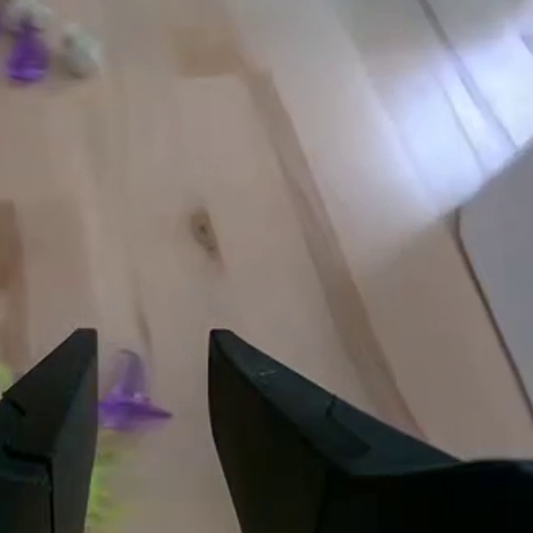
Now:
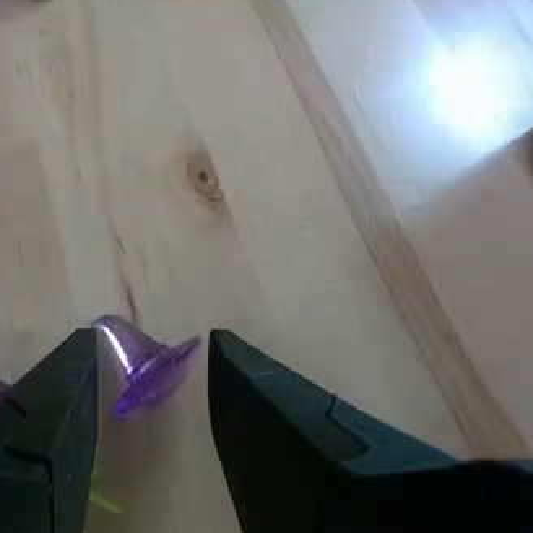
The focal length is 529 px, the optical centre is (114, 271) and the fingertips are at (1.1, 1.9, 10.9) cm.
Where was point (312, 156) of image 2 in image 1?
[287, 217]
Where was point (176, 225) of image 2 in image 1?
[180, 268]
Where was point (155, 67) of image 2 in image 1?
[169, 137]
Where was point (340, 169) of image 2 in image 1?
[308, 227]
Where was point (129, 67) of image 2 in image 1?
[149, 136]
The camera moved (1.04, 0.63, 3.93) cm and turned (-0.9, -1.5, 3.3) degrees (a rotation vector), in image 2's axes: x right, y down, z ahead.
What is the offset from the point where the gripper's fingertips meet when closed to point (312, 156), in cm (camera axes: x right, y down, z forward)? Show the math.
Match in image 1: (287, 217)
Lens distortion: small
Without the rotation = (287, 217) rotated by (0.9, 1.5, -3.3) degrees = (299, 198)
Disparity in y = 198 − 156 = 42 px
Pixels from centre = 198 − 271 = -73 px
Depth = (focal length × move down − pixels from centre × move ahead) ÷ disparity = (529 × 0.63 − (-73) × 3.93) ÷ 42 = (333.27 − (-286.89)) ÷ 42 = 620.16 ÷ 42 = 14.8 cm
Right of the camera = (x − centre x) × depth ÷ focal length = (312 − 114) × 14.8 ÷ 529 = 5.5 cm
Down from the camera = (y − centre y) × depth ÷ focal length = (156 − 271) × 14.8 ÷ 529 = -3.2 cm
From the fingertips = (right, down, depth) − fingertips = (5.5, -3.2, 14.8) − (1.1, 1.9, 10.9) = (4.4, -5.1, 3.9) cm
Would the fingertips close on that exact spot? no
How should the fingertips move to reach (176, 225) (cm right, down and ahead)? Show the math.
Match in image 1: (180, 268)
Lens distortion: small
Without the rotation = (180, 268) rotated by (0.9, 1.5, -3.3) degrees = (194, 255)
Disparity in y = 255 − 225 = 30 px
Pixels from centre = 255 − 271 = -16 px
Depth = (focal length × move down − pixels from centre × move ahead) ÷ disparity = (529 × 0.63 − (-16) × 3.93) ÷ 30 = (333.27 − (-62.88)) ÷ 30 = 396.15 ÷ 30 = 13.2 cm
Right of the camera = (x − centre x) × depth ÷ focal length = (176 − 114) × 13.2 ÷ 529 = 1.5 cm
Down from the camera = (y − centre y) × depth ÷ focal length = (225 − 271) × 13.2 ÷ 529 = -1.1 cm
From the fingertips = (right, down, depth) − fingertips = (1.5, -1.1, 13.2) − (1.1, 1.9, 10.9) = (0.4, -3.0, 2.3) cm
Would the fingertips close on that exact spot? no
